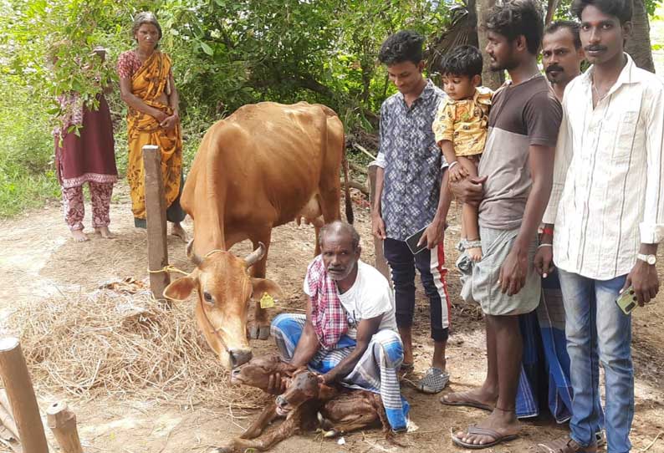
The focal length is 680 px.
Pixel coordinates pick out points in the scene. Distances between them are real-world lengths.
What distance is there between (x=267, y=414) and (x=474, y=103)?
2092mm

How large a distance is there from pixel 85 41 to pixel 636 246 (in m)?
4.62

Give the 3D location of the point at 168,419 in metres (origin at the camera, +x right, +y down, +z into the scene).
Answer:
(-0.98, 1.16, 4.08)

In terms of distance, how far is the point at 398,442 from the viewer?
3838mm

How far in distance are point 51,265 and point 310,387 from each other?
3943mm

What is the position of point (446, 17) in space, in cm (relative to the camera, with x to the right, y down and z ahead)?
(153, -278, 903)

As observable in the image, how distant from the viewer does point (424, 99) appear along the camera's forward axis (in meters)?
4.20

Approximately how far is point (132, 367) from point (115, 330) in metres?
0.39

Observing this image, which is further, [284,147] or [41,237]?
[41,237]

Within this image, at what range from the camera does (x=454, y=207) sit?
30.5 ft

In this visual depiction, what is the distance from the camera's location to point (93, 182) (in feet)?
23.3

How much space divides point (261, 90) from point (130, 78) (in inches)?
141

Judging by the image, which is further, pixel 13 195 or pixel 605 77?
pixel 13 195

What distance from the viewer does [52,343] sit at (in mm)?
4727

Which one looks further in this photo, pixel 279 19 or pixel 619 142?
pixel 279 19

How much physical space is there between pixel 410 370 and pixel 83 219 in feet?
15.0

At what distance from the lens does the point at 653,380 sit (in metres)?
4.75

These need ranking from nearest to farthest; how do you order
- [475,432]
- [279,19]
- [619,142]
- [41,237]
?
[619,142] → [475,432] → [41,237] → [279,19]

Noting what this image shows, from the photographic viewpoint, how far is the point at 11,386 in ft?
8.73

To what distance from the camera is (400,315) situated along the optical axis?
462 cm

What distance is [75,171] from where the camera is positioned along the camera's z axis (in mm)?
7020

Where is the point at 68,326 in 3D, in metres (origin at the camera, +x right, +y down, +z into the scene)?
(-1.88, 0.72, 4.86)

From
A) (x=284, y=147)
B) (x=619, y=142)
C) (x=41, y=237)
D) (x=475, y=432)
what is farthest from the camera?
(x=41, y=237)
